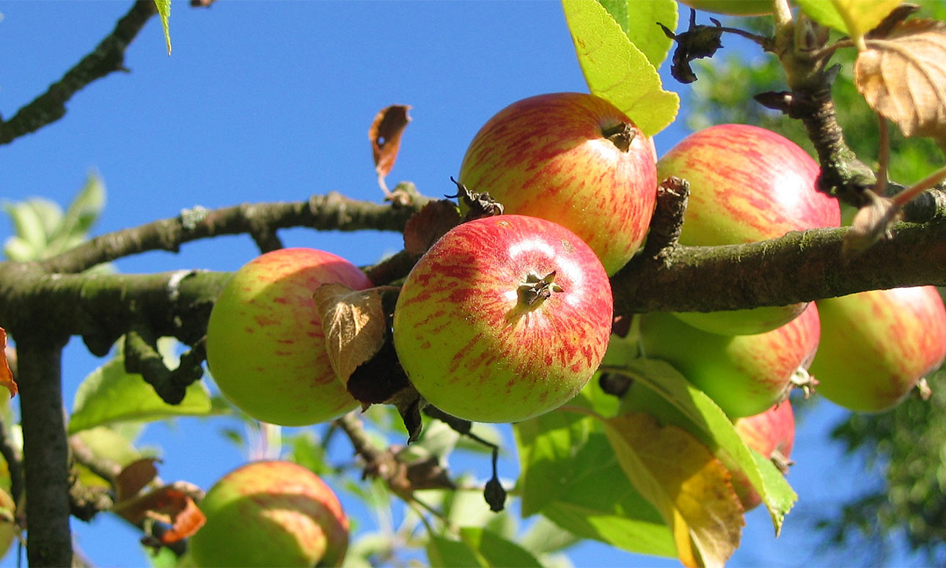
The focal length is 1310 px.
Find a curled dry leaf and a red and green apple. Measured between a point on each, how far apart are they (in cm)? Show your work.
Curled dry leaf: at (350, 325), depth ≈ 40.6 cm
Red and green apple: at (503, 319), depth ≈ 37.4 cm
Offset in the image plane ≈ 4.7 cm
Depth offset = 40.6 - 37.4 = 3.2 cm
Distance = √(offset in the image plane² + depth offset²) = √(4.7² + 3.2²) = 5.7 cm
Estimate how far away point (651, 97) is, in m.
0.448
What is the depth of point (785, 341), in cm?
49.9
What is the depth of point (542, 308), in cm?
37.8
